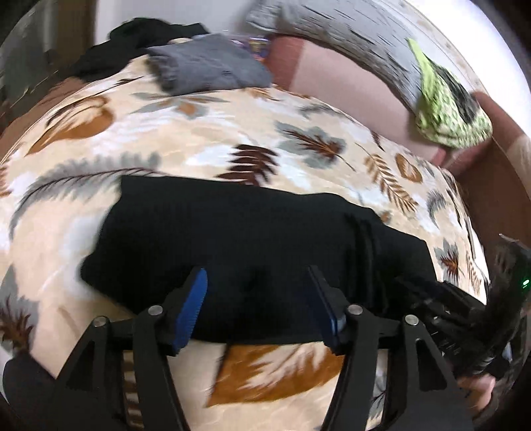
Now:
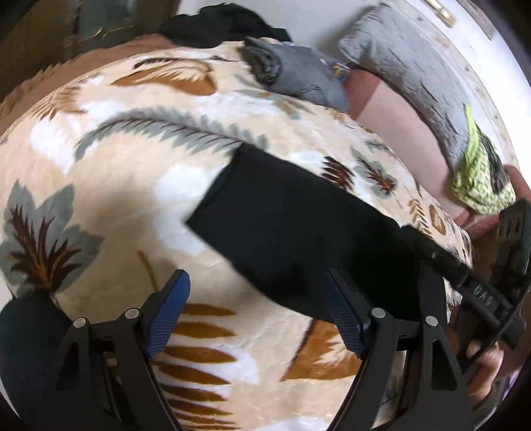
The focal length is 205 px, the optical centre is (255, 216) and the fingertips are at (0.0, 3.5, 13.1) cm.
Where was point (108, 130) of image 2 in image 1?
[26, 205]
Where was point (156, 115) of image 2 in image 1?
[56, 175]
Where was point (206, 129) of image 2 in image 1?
[98, 170]
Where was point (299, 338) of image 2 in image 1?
[213, 365]
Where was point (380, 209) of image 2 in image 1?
[320, 182]
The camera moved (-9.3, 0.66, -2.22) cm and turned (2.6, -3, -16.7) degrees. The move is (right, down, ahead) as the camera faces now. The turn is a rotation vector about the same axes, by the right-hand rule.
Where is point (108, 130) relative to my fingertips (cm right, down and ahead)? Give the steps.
Same point in image 1: (26, 205)
Lens distortion: too large to triangulate
Depth ~ 15.6 cm
Right of the camera ~ -15.0 cm
Down from the camera ~ -8.9 cm
Offset = (right, down, depth) - fingertips = (-15.0, -8.9, 15.6) - (0.0, 3.5, 13.1) = (-15.0, -12.4, 2.5) cm
Between the fingers? no
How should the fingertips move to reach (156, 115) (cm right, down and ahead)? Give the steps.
Same point in image 1: (56, 175)
Lens distortion: too large to triangulate
Depth ~ 18.8 cm
Right of the camera ~ -11.0 cm
Down from the camera ~ -11.2 cm
Offset = (right, down, depth) - fingertips = (-11.0, -11.2, 18.8) - (0.0, 3.5, 13.1) = (-11.0, -14.7, 5.7) cm
Between the fingers? no
